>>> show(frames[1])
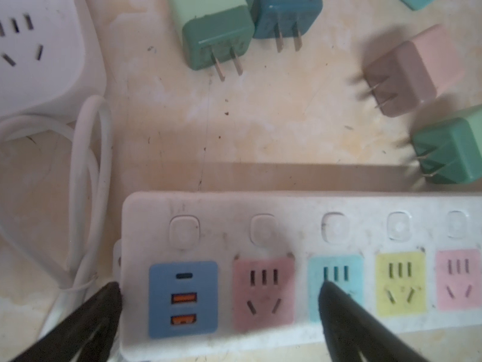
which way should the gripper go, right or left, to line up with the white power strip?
left
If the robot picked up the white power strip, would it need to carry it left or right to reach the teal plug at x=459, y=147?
right
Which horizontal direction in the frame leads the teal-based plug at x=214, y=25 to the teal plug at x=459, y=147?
right
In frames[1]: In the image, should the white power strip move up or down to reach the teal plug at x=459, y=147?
down
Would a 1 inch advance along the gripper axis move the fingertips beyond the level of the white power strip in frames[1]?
nope
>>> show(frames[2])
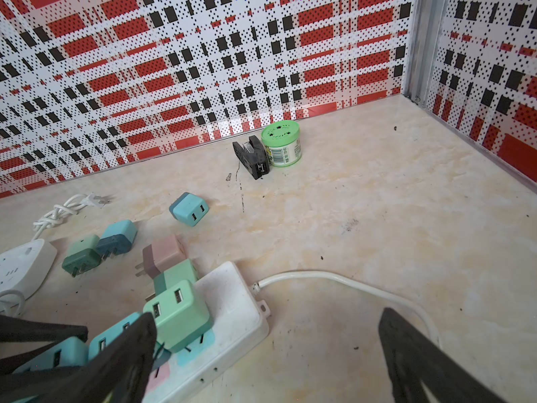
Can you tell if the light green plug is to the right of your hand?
nope
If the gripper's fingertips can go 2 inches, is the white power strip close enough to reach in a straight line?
nope
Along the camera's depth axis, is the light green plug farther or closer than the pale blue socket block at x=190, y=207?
closer
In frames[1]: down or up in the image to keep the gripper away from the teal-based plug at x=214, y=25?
down
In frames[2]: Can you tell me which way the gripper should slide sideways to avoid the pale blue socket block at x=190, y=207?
right
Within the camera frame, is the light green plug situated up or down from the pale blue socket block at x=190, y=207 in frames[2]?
down
